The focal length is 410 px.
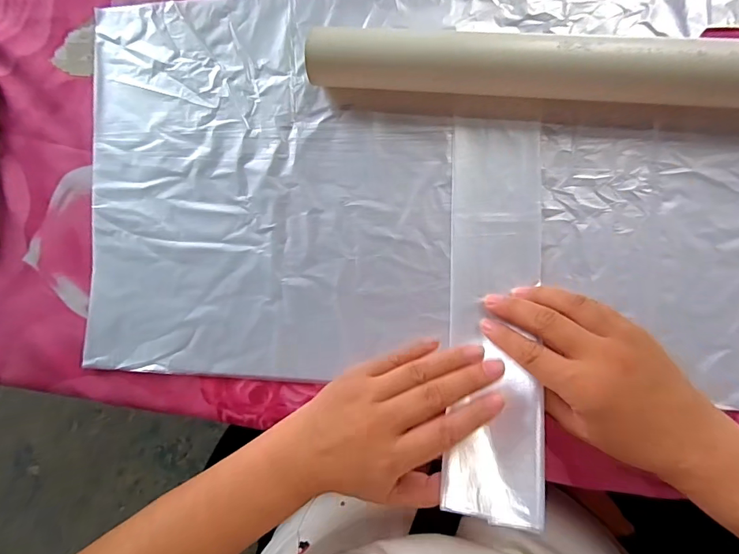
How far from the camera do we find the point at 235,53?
32.4cm

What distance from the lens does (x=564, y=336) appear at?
247 millimetres

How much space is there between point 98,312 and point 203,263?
0.100 meters

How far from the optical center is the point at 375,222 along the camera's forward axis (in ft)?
1.015

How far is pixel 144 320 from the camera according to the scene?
13.52 inches

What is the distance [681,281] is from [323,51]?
28.5 centimetres

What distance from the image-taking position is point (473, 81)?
265 millimetres

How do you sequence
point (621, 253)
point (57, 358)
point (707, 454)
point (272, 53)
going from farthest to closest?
point (57, 358) → point (272, 53) → point (621, 253) → point (707, 454)

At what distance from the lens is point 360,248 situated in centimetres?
31.2

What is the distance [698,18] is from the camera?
26.1 cm

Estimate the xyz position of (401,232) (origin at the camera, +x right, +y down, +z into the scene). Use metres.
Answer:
(0.024, -0.034, 0.306)

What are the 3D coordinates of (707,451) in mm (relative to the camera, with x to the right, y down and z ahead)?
(178, 91, 223)

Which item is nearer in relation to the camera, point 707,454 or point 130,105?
point 707,454

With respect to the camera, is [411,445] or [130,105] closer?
[411,445]

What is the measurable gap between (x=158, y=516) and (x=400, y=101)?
32.5 centimetres

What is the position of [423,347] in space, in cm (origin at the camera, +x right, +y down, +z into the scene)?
(3.4, 4.4, 26.5)

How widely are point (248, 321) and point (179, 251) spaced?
0.272ft

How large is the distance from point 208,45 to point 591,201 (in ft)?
1.042

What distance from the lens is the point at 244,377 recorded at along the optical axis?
1.095ft

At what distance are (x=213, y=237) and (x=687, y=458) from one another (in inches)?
13.36

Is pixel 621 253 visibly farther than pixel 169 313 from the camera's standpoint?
No

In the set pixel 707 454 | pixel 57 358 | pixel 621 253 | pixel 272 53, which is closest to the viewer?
pixel 707 454

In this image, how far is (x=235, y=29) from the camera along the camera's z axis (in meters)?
0.323
